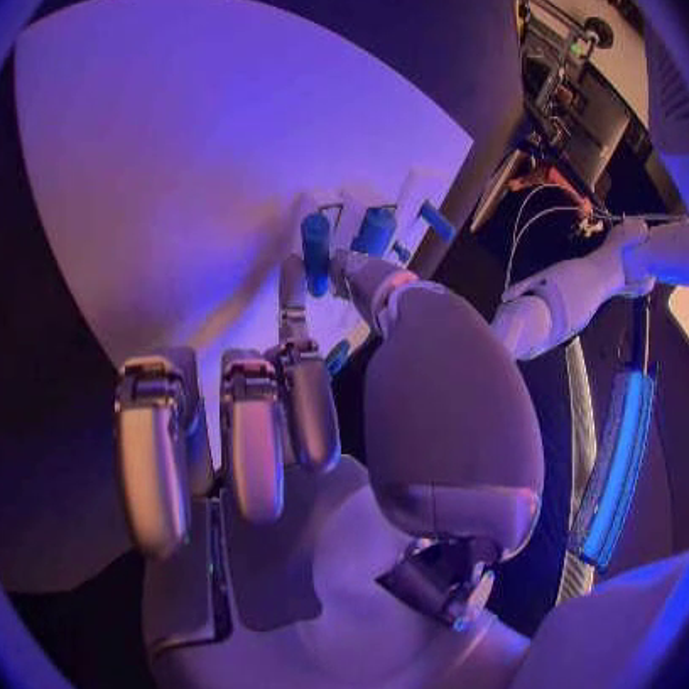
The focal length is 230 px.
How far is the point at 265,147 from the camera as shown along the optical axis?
7.5 centimetres

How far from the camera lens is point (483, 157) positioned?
1.046ft

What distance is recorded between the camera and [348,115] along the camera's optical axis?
0.09 meters

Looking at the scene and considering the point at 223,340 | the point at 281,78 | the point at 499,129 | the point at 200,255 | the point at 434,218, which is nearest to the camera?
the point at 281,78

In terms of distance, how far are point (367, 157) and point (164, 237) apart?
0.12m

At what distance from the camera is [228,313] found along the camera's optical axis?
0.402ft

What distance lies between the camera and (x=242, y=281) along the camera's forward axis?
11.5cm

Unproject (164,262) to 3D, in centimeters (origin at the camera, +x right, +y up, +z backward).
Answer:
(-7.3, 2.6, -7.2)

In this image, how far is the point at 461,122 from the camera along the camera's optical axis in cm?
17.8

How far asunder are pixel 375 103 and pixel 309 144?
0.05 metres

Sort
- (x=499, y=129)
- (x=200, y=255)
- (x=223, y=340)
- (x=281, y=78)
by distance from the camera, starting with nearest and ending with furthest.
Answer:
(x=281, y=78) → (x=200, y=255) → (x=223, y=340) → (x=499, y=129)

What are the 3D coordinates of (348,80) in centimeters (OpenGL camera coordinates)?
(0.3, 9.7, -7.7)

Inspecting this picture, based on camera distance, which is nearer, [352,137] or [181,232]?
[181,232]

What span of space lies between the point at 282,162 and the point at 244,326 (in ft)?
0.29

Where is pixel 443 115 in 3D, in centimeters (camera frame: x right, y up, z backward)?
(8.7, 15.6, -14.6)

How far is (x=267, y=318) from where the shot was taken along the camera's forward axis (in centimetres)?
15.6

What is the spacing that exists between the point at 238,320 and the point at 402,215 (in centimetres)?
16.6

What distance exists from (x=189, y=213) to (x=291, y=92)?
5.6 centimetres

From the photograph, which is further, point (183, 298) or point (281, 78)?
point (183, 298)

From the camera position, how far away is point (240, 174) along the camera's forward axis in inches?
2.98

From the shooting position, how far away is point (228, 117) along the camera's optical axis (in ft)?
0.19

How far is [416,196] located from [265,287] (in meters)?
0.17

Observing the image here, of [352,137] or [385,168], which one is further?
[385,168]
